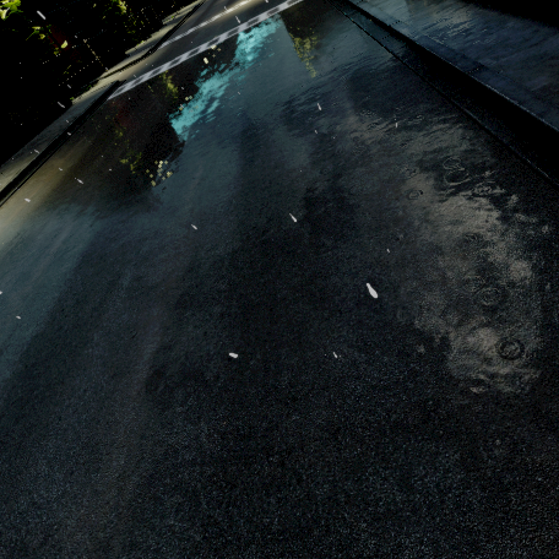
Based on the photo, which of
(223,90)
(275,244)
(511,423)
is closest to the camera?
(511,423)

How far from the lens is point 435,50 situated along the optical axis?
7.29 m

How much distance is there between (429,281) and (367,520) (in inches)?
87.5

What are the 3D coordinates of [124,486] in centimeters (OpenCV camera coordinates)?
(-146, 196, 416)

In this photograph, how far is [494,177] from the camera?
4.54 metres

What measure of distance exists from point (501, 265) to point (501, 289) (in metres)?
0.31

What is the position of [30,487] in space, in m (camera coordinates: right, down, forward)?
(-2.65, 2.21, 4.78)

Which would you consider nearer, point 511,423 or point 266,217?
point 511,423

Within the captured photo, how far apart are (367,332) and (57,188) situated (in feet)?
44.9

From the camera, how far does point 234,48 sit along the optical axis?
63.2ft

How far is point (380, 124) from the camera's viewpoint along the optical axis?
6.83m

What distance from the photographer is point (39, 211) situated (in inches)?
507

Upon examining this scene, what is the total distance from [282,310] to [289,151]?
13.9ft

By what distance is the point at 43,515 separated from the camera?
14.5ft

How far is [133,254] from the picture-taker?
7.72 m

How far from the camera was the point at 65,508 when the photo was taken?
434 cm

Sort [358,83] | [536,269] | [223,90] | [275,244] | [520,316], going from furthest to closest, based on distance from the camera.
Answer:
[223,90] > [358,83] > [275,244] > [536,269] > [520,316]

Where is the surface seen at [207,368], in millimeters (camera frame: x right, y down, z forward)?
(-788, 991, 4699)

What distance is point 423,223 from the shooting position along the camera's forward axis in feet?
15.1

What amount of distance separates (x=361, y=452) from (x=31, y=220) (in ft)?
41.9

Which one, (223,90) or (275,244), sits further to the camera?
(223,90)

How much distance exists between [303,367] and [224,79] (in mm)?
14358

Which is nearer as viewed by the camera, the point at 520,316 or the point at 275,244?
the point at 520,316
